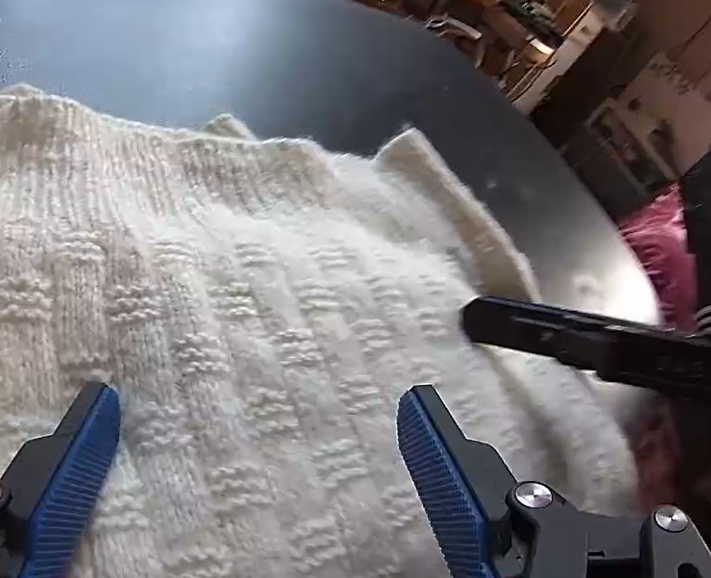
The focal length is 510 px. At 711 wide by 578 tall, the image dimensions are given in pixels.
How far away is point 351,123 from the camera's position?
0.349 m

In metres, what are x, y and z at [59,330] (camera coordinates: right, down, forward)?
(-0.084, 0.013, 0.128)

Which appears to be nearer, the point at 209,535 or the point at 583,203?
the point at 209,535

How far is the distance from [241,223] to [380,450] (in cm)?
10.0

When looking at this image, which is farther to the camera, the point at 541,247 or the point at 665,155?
the point at 665,155

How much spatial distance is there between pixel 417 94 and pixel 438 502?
42.7cm

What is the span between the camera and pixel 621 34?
7.371ft

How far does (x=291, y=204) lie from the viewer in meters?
0.217

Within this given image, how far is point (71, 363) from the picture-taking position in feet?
0.413

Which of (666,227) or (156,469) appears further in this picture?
(666,227)

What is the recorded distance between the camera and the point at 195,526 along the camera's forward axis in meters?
0.118

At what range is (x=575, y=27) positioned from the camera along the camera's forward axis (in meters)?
1.759

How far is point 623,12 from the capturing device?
1880mm

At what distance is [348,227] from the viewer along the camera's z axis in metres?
0.226

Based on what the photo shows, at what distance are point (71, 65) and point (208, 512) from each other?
23.6 centimetres

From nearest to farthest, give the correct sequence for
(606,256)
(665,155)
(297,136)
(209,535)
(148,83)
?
(209,535)
(148,83)
(297,136)
(606,256)
(665,155)

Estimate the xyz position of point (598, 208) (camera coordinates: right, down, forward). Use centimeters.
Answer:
(31.3, -9.4, 59.4)

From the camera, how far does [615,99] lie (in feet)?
7.580

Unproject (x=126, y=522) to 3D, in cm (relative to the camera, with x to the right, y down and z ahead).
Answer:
(-5.3, 5.8, 10.7)

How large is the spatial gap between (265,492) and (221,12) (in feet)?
1.169

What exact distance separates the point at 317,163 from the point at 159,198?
0.081 metres

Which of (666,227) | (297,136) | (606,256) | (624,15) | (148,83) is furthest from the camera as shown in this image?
(624,15)

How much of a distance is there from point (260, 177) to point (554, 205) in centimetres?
38.0
